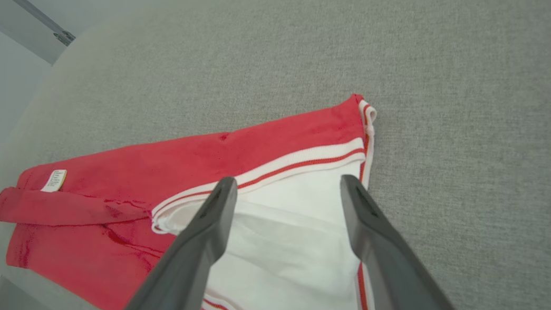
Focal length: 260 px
By my estimate, the spot at <518, 147> is 149 millimeters from the camera.
The scene depth at the spot at <416, 71> is 193 millimeters.
Looking through the camera, the spot at <531, 113> is about 153 millimeters away.
The spot at <529, 126> appears at a camera distance of 151 millimeters.
